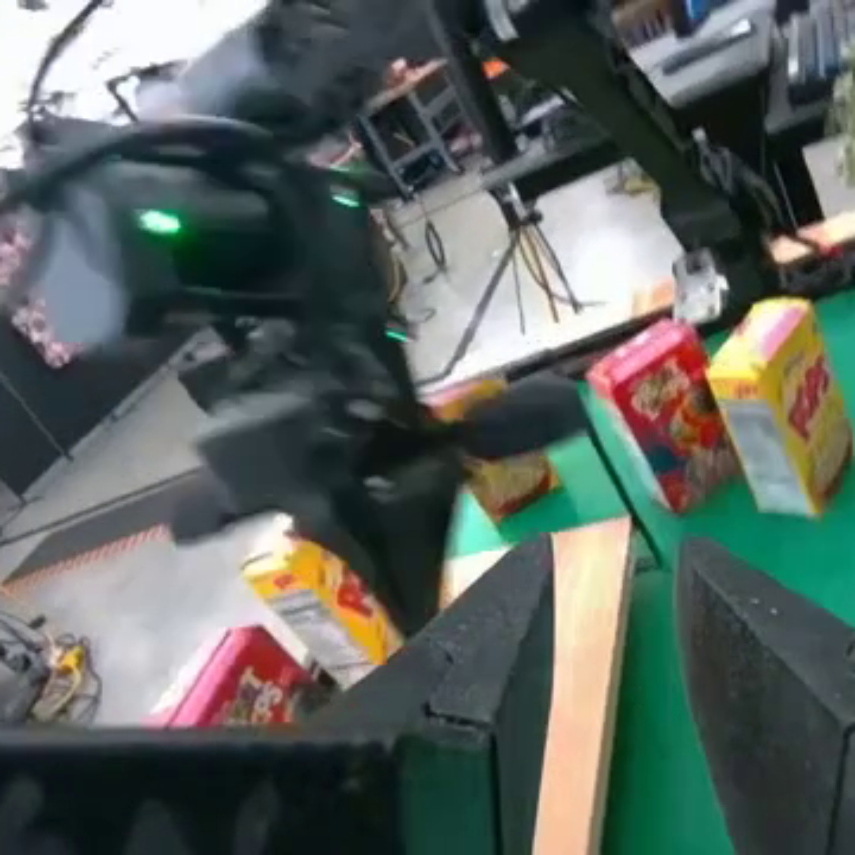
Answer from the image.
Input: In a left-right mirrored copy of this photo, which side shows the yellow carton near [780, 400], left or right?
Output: left
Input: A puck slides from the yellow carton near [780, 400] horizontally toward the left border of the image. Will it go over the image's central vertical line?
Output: yes
